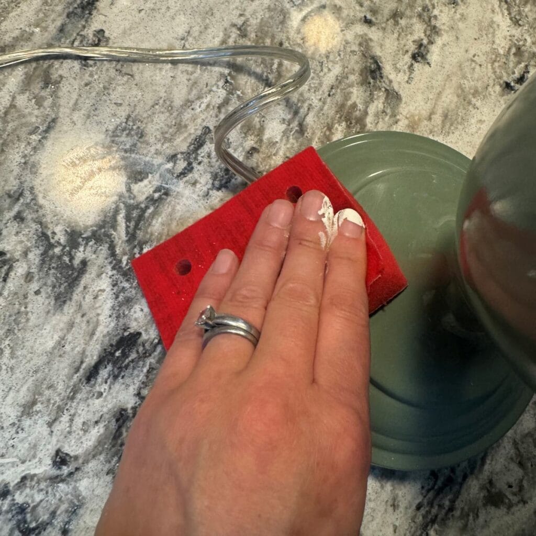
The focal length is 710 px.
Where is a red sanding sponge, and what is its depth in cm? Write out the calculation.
Pixel: (237, 235)
Edges: (136, 274), (364, 211)
Apparent size = √((364 - 136)² + (274 - 211)²) = 237 px
True size ≈ 9.5 cm
Distance from the camera = focal length × true size / apparent size = 710 × 9.5 / 237 = 28.5 cm
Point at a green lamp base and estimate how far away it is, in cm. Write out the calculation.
Pixel: (431, 314)
Edges: (391, 132), (452, 464)
Apparent size = √((452 - 391)² + (464 - 132)²) = 338 px
True size ≈ 13.4 cm
Distance from the camera = focal length × true size / apparent size = 710 × 13.4 / 338 = 28.1 cm
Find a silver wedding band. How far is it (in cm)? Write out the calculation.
Pixel: (225, 326)
Edges: (196, 320), (260, 334)
Apparent size = √((260 - 196)² + (334 - 320)²) = 66 px
True size ≈ 2.4 cm
Distance from the camera = focal length × true size / apparent size = 710 × 2.4 / 66 = 25.8 cm
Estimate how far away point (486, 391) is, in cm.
28.4
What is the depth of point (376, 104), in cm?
33.1
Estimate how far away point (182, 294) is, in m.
0.286
